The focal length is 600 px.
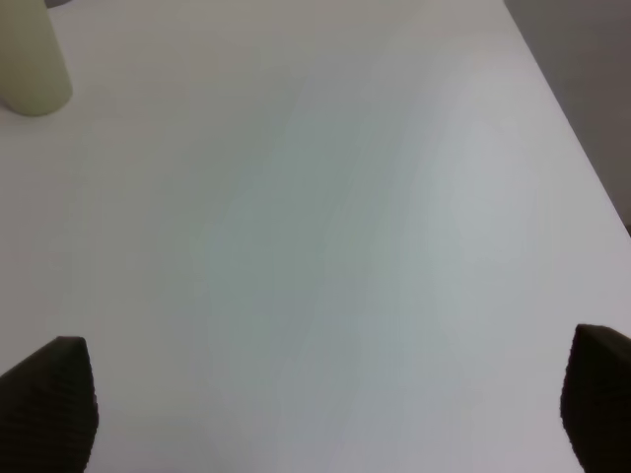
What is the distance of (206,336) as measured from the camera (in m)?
0.388

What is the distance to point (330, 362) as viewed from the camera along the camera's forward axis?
38.1 centimetres

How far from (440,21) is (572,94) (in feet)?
1.218

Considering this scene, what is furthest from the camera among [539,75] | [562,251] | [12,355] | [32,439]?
[539,75]

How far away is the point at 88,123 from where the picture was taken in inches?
19.98

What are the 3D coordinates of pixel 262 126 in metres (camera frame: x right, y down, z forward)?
(-0.047, -0.095, 0.516)

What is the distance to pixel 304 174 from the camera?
48.3 cm

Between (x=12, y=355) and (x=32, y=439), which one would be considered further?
(x=12, y=355)

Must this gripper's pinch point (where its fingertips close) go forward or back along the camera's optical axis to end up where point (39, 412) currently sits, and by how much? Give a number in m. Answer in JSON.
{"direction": "back", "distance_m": 0.024}

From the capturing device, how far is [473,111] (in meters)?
0.542

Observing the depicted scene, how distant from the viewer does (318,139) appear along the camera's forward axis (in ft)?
1.673

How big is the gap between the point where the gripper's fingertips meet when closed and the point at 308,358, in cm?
26.6

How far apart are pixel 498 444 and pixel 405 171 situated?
0.736ft

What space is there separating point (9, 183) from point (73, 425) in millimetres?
408

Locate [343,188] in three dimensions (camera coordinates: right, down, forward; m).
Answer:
(0.021, -0.039, 0.475)

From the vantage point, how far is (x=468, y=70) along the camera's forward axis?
581mm

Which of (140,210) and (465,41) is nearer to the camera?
(140,210)

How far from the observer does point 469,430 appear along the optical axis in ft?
1.176

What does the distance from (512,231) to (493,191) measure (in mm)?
41

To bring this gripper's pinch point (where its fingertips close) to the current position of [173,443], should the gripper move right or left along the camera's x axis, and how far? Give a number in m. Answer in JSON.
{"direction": "left", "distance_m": 0.085}

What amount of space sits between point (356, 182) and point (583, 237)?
17.6 centimetres

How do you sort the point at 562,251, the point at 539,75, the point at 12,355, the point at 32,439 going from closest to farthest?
the point at 32,439, the point at 12,355, the point at 562,251, the point at 539,75

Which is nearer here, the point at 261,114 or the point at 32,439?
the point at 32,439

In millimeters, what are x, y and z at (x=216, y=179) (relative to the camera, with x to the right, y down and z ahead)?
(-80, -46, 475)

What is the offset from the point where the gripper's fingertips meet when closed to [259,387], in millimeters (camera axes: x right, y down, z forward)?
(-38, 62, 248)

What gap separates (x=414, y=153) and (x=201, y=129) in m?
0.181

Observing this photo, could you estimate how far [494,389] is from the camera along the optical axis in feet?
1.231
